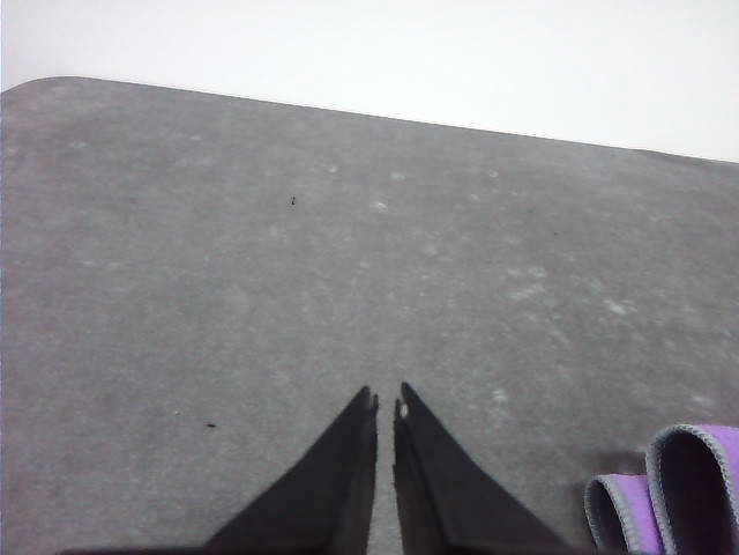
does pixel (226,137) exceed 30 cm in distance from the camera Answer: Yes
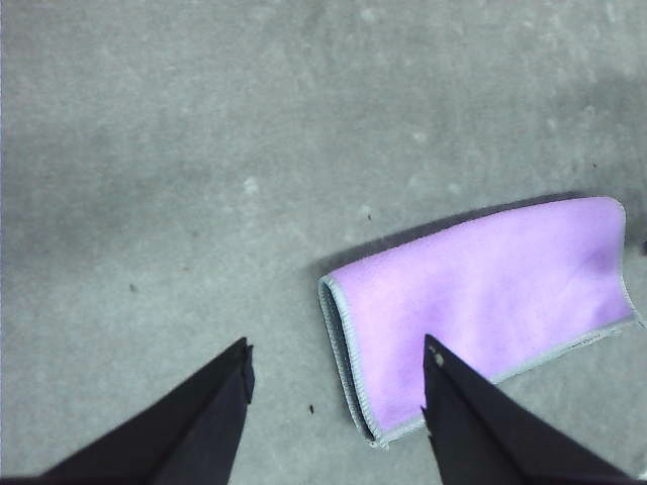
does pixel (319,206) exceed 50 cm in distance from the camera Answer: No
